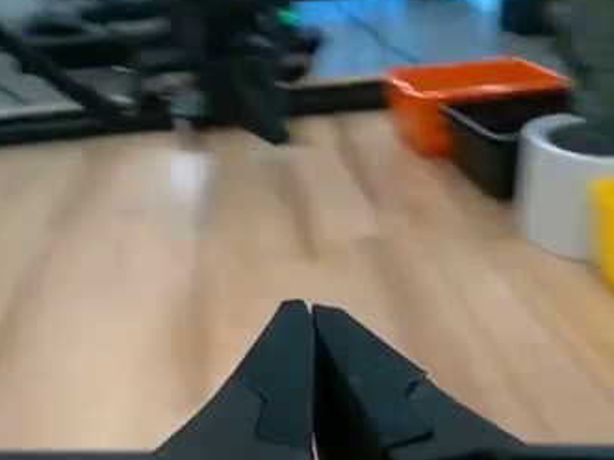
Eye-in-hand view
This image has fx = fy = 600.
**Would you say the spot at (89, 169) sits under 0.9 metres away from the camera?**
yes

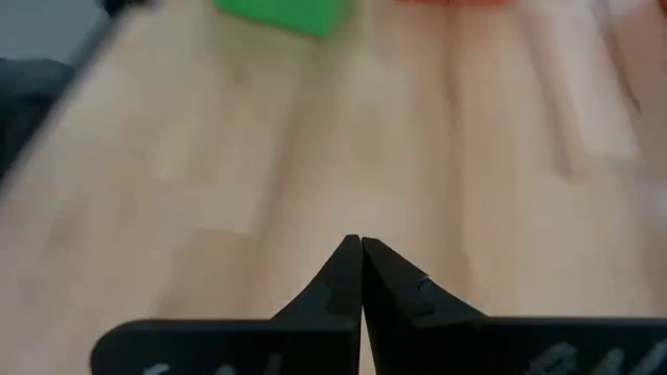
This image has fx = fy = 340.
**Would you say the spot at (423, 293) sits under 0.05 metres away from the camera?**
no

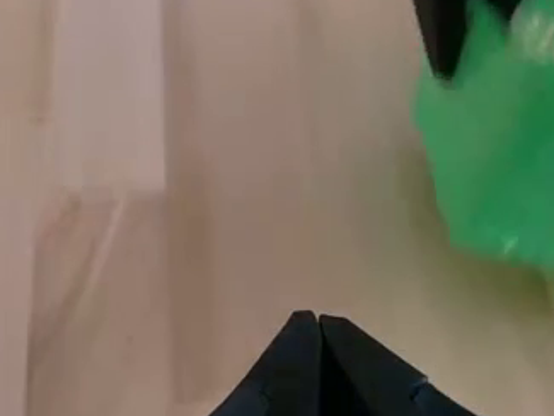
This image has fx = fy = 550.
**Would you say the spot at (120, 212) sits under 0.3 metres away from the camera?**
yes

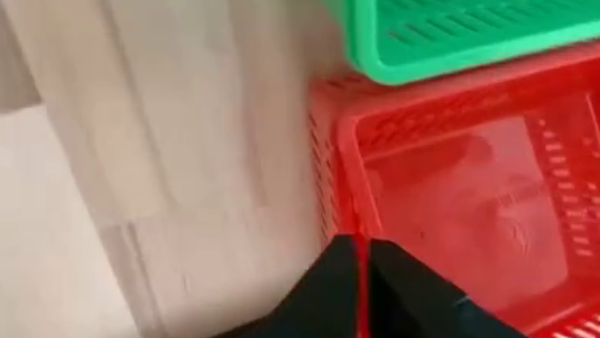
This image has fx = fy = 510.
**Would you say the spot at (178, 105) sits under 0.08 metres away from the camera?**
no

